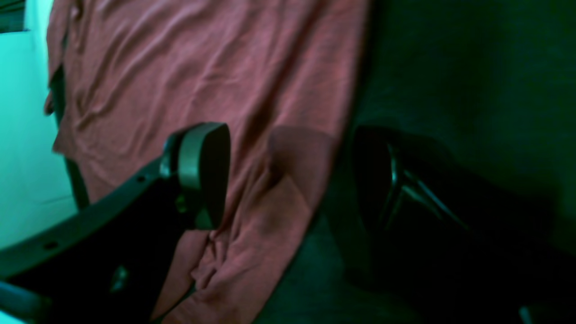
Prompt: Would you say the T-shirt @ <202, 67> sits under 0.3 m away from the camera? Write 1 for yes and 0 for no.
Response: 1

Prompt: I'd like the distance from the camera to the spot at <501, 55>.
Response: 0.077 m

